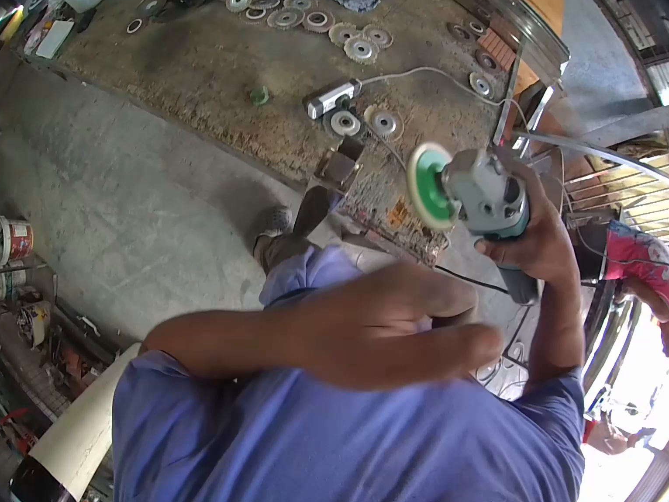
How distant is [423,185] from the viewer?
0.268 metres

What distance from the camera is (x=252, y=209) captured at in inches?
47.60

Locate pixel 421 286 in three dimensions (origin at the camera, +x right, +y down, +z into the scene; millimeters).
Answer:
(45, 18, 134)

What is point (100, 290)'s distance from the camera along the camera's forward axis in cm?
103.8

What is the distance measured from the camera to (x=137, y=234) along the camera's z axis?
1.102m

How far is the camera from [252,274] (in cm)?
126.3

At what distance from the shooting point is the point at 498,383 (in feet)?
5.634

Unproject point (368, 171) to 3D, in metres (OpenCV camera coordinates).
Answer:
(0.071, -0.165, 0.541)

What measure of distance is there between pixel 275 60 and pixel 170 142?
928 mm

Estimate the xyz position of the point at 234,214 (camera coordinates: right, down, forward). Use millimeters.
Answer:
(-471, -174, 1203)

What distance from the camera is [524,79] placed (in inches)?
41.48

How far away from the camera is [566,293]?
21.4 centimetres

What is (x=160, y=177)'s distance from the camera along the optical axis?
1092 millimetres

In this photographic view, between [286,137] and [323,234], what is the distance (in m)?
0.819

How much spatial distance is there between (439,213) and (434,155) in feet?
0.220
